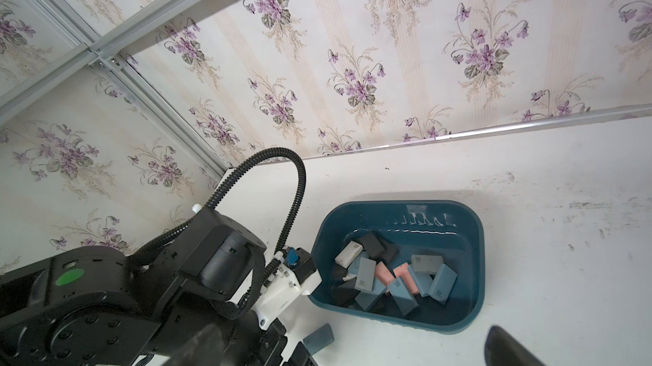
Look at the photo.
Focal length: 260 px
Operator: Give the lateral move that would center the gripper on the blue eraser at (x=446, y=276). (Unit: centimetres) Roughly is fine.
Robot: right 13
Operator: Looking at the image, how far left or right of the fingertips is the teal storage box at (x=428, y=227) in centimetres? Roughly is fine.
Robot: right 12
Operator: Lateral shift needed to align the end effector with the grey eraser at (x=365, y=277) in centimetres? Roughly is fine.
Robot: right 2
Operator: Robot, how far forward along the gripper's axis is the blue eraser at (x=446, y=276) from your fingertips in centimetres? Roughly is fine. Leave out the unit.
Robot: 21
